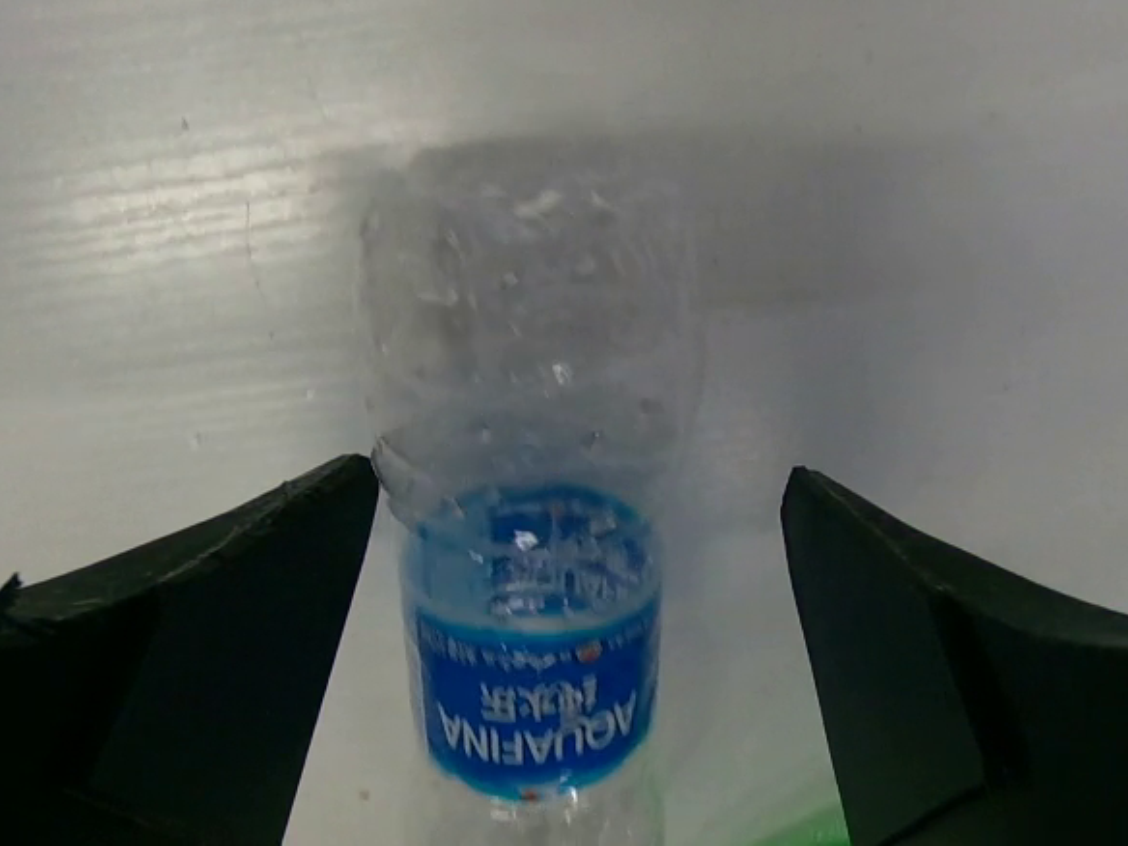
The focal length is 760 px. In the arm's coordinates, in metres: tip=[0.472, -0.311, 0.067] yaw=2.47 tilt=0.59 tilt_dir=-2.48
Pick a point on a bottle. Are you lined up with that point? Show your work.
Bottle: pixel (539, 634)
Where the gripper would land: (559, 415)
Gap right in the picture ≈ -0.009 m
Gap up in the picture ≈ -0.025 m
Picture right, in the arm's axes = (cos(yaw), sin(yaw)) = (cos(2.47), sin(2.47)) = (-0.783, 0.622)
Picture up, in the arm's axes = (-sin(yaw), cos(yaw)) = (-0.622, -0.783)
Move = gap right · picture right + gap up · picture up = -0.009 · (-0.783, 0.622) + (-0.025) · (-0.622, -0.783) = (0.023, 0.014) m
New position = tip + move = (0.472, -0.311) + (0.023, 0.014) = (0.495, -0.297) m
Length of the move = √(0.023² + 0.014²) = 0.027 m
Lined up (within 0.02 m)? 0.027 ≥ 0.02, so no
